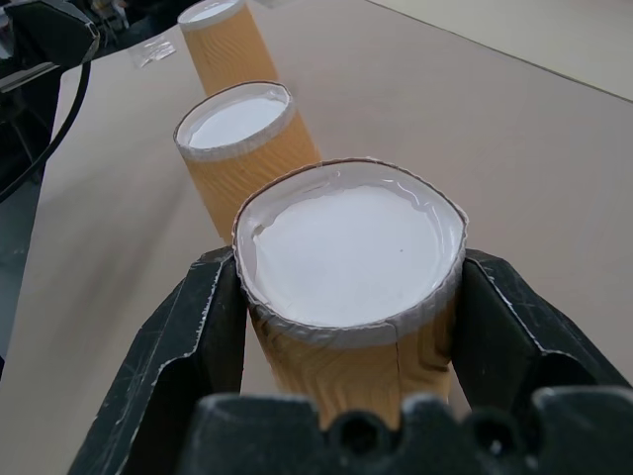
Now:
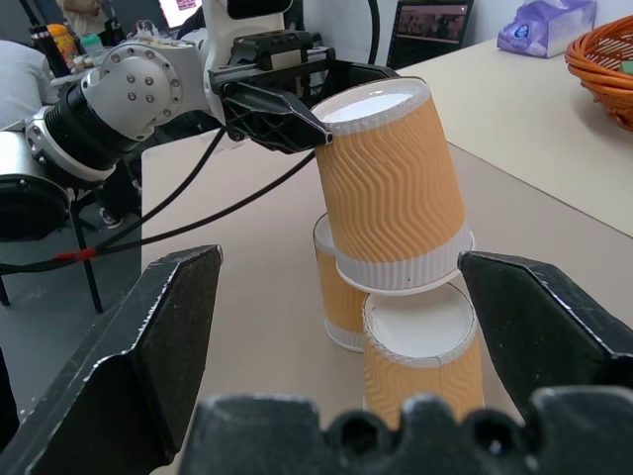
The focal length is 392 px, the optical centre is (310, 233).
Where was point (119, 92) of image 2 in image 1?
out of view
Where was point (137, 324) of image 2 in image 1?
on the gripper
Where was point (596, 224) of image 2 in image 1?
[600, 101]
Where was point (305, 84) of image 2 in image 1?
out of view
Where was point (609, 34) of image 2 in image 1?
out of view
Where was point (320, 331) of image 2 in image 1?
hidden
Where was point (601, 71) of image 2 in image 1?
out of view
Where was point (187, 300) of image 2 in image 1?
on the gripper
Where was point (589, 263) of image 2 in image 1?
[587, 153]
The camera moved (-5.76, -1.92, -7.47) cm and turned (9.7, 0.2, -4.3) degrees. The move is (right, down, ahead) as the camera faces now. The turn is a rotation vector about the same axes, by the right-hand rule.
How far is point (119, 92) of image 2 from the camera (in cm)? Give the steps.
Match in image 1: out of view, so can't triangulate
Depth by eye ≈ 26.4 cm
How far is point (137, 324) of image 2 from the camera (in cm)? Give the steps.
Match in image 1: it moves with the camera, so can't triangulate
Depth by eye ≈ 6.1 cm
